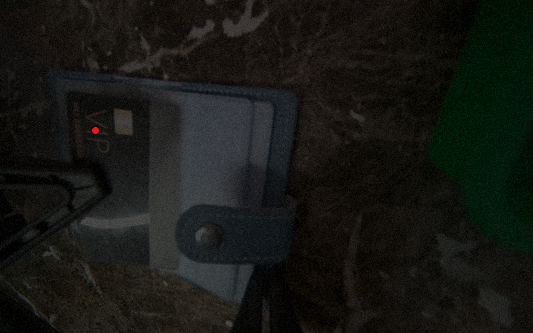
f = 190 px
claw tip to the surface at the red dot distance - 4.4 inches
